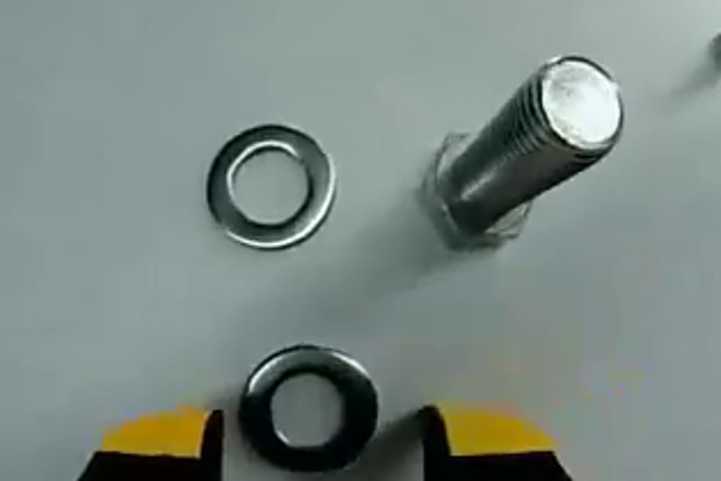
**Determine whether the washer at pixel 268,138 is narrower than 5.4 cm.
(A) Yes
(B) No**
A

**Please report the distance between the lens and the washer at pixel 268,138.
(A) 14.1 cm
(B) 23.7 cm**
A

